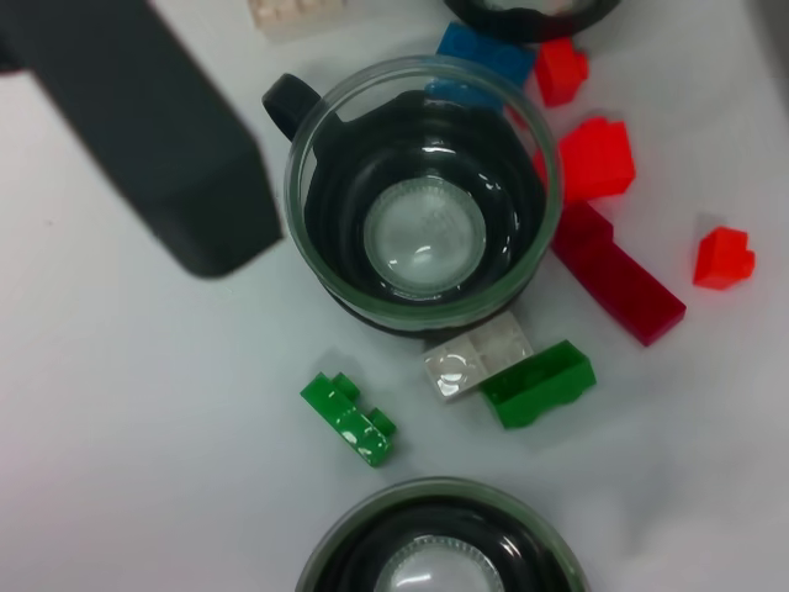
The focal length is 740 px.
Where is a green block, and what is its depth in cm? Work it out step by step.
Pixel: (555, 376)
Endpoints: (494, 409), (588, 360)
Size in the image = √((588 − 494)² + (409 − 360)²) = 106 px
True size ≈ 3.2 cm
Depth = focal length × true size / size in the image = 740 × 3.2 / 106 = 22.3 cm
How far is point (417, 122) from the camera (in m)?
0.232
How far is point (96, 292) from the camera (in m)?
0.248
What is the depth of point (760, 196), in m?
0.248
